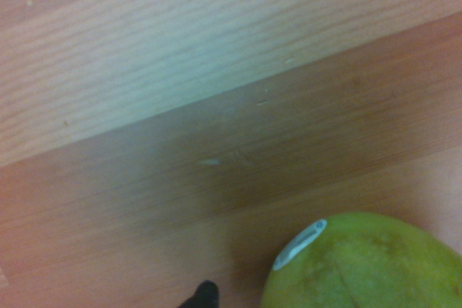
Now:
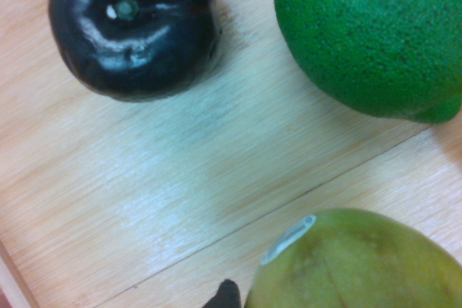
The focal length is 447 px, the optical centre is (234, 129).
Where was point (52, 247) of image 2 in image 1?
out of view
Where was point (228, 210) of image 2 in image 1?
out of view
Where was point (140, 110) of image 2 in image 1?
out of view
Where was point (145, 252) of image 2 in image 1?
out of view
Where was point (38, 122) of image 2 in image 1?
out of view
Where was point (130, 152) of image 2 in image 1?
out of view
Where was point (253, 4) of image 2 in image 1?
out of view
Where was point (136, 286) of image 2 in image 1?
out of view
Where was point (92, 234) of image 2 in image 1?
out of view
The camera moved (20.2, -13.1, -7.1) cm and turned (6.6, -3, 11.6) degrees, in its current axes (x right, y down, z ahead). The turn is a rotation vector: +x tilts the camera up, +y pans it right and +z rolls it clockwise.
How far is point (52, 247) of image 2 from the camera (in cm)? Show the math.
Match in image 1: out of view, so can't triangulate
Depth ≈ 18.9 cm
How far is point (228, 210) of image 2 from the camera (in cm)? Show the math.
Match in image 1: out of view, so can't triangulate
Depth ≈ 18.5 cm
